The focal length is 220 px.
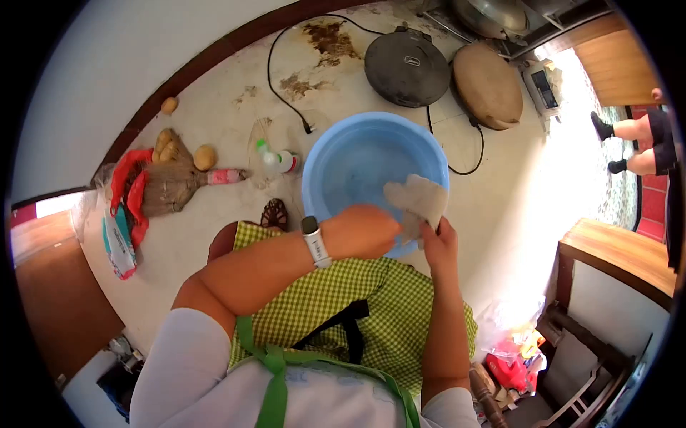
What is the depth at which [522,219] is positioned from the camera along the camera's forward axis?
0.711m

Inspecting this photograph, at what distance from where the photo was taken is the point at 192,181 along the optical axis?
2.126 feet

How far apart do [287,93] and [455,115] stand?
1.958ft

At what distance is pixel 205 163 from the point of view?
2.075 feet

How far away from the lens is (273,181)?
702mm

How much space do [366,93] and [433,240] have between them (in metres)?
0.560

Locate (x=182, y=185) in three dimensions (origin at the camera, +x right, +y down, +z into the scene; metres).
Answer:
(-0.622, -0.119, 0.651)

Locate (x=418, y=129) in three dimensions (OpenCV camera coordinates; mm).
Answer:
(176, -216, 493)

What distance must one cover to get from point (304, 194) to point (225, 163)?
0.381 metres

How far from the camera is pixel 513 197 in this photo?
69.8 centimetres

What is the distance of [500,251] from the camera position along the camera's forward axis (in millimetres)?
763

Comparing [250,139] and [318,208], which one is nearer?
[318,208]

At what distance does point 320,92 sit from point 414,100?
31.8 centimetres

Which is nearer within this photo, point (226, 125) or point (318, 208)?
point (318, 208)

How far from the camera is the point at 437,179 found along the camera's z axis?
0.566 metres

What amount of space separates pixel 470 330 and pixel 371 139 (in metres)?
0.554

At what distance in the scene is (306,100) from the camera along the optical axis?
0.649 m

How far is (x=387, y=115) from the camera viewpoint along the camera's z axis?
48.6 centimetres

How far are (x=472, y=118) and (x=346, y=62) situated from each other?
48.0 centimetres

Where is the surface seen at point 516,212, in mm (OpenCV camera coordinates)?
(692, -17, 710)
